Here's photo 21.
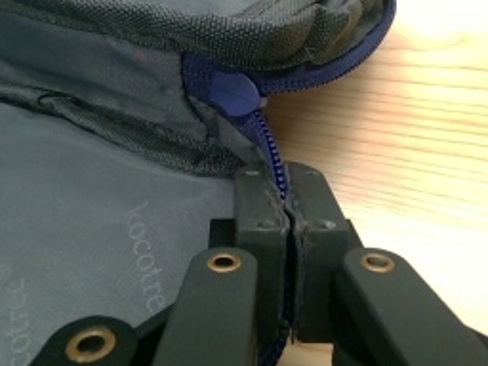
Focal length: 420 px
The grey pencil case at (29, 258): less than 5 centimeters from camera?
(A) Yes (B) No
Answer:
B
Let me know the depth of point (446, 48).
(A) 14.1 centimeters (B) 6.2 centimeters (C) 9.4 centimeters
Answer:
A
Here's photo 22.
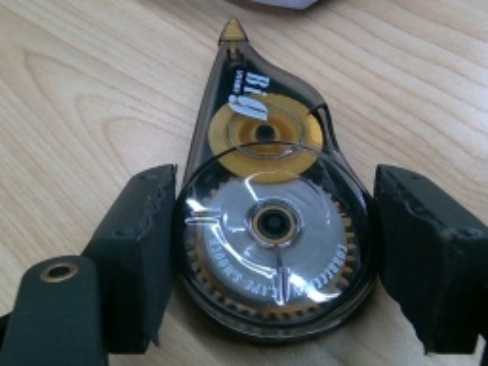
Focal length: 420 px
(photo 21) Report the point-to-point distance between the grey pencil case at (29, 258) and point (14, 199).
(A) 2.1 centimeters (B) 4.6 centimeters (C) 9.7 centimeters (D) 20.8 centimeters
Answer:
A
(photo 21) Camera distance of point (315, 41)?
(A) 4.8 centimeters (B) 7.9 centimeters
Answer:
B
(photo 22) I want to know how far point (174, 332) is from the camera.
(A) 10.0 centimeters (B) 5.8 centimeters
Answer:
A
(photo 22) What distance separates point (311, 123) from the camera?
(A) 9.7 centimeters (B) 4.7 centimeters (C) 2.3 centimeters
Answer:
A
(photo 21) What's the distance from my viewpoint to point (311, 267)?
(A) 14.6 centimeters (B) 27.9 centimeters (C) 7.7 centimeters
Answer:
C
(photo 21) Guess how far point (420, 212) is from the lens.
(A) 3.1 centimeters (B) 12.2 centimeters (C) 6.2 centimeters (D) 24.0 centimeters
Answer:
B
